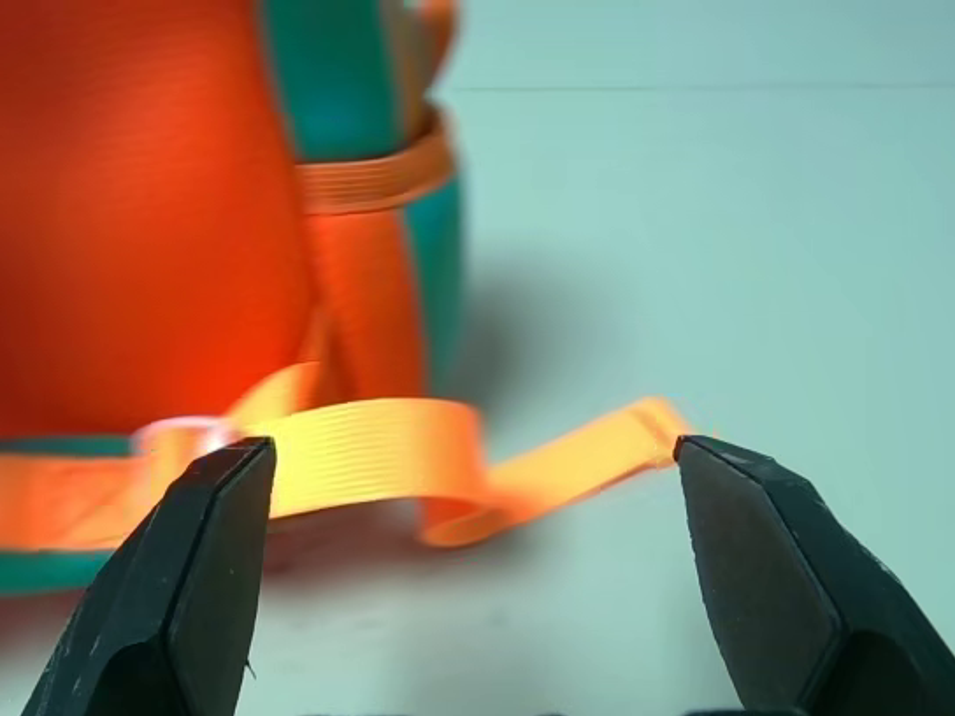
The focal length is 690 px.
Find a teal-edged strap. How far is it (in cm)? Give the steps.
Location: (329, 44)
Edge pixels: (276, 86), (392, 65)
Apparent size = √((392 - 276)² + (86 - 65)²) = 118 px
Real size ≈ 2.8 cm
Depth = focal length × real size / apparent size = 690 × 2.8 / 118 = 16.4 cm
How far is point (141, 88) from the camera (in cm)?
15.7
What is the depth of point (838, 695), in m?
0.079
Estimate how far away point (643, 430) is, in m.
0.238
